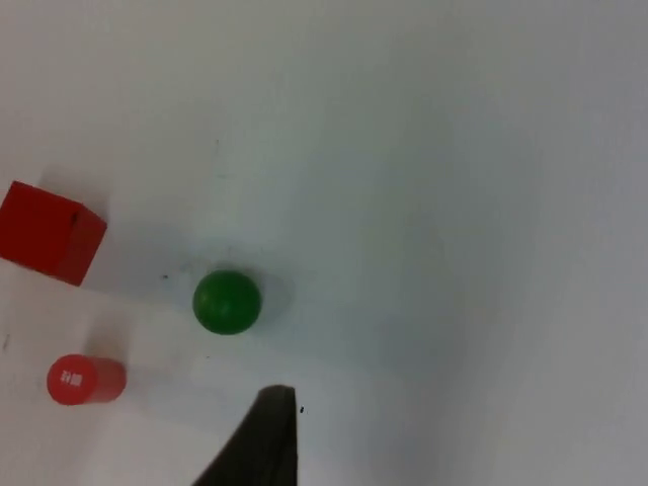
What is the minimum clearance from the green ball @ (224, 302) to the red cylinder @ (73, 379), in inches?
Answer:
2.3
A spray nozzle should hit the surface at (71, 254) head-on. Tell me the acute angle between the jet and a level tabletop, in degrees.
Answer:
1
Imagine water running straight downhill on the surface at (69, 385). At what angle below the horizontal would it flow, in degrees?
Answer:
1
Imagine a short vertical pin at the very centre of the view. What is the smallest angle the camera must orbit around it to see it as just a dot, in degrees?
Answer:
16
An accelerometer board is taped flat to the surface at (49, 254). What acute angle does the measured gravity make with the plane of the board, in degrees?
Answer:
85
